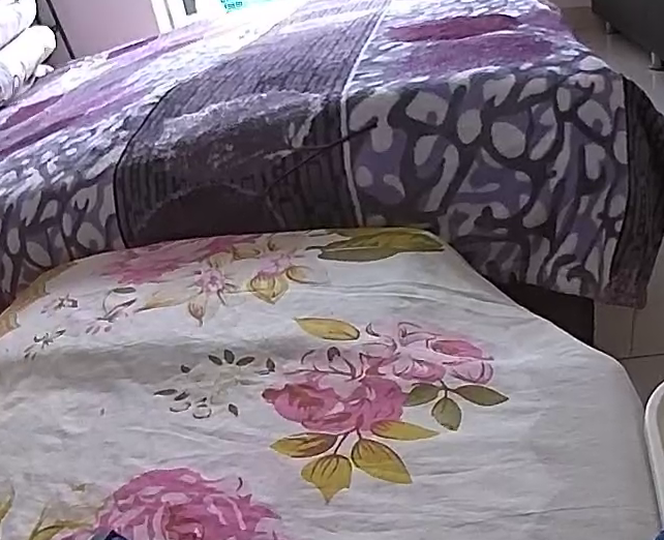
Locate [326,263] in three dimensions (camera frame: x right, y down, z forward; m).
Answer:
(-0.005, -0.006, 0.531)

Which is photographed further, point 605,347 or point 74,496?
point 605,347

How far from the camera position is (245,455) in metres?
0.362

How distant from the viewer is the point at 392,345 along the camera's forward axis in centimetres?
41.3

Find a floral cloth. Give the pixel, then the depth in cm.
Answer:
[303, 501], 32.2 cm

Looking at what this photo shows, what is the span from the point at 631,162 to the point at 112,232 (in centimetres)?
54.6

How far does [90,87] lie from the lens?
1.344 meters

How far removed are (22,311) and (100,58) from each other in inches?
61.17

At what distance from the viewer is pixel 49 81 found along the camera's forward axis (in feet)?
6.109

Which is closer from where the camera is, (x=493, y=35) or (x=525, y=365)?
(x=525, y=365)

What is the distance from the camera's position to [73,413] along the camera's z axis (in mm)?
439

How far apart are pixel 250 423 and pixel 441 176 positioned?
312 millimetres

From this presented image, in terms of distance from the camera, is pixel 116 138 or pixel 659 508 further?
pixel 116 138

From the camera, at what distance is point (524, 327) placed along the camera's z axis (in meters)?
0.431

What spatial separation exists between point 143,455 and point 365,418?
0.478 feet

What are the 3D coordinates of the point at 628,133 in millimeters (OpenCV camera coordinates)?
(285, -142, 569)

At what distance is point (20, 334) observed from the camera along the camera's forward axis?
55.8cm

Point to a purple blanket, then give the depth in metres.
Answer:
(303, 118), 0.629 metres

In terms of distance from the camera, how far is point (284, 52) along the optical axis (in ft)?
2.937
